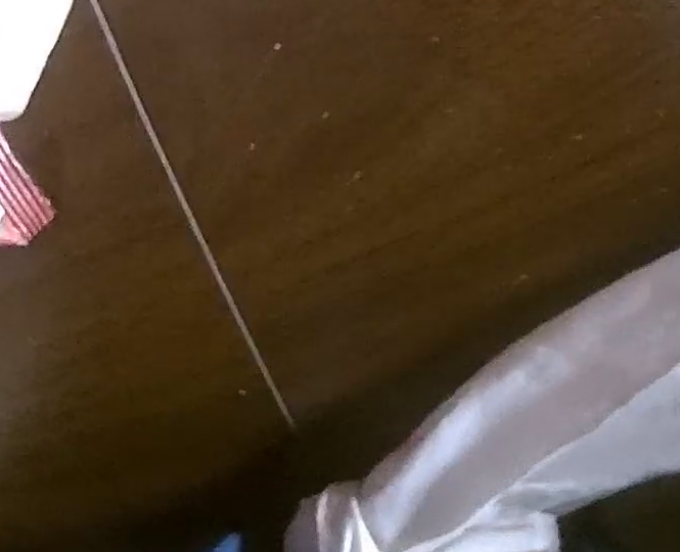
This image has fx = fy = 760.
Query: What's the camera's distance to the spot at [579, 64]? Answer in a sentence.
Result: Its depth is about 4.9 inches.
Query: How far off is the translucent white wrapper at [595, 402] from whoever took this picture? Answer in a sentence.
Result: That's 4.6 inches.
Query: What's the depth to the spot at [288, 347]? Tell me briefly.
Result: About 6.2 inches from the camera.
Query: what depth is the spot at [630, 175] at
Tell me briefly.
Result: Maybe 5.1 inches.
